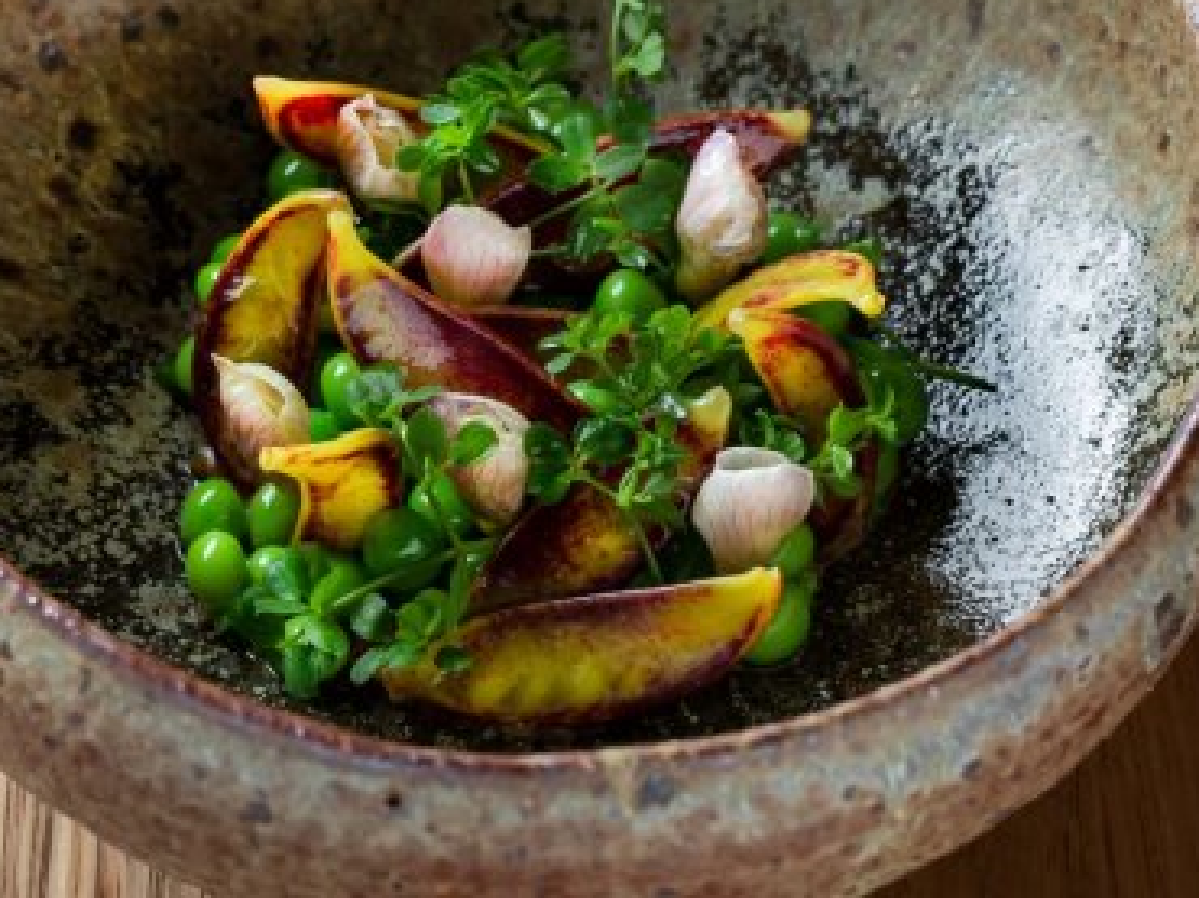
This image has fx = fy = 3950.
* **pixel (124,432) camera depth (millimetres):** 541
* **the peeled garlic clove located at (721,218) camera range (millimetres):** 526
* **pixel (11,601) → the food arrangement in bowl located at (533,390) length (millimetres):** 91
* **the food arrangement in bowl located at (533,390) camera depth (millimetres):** 516
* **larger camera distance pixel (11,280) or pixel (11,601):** pixel (11,280)
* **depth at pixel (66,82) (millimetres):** 557
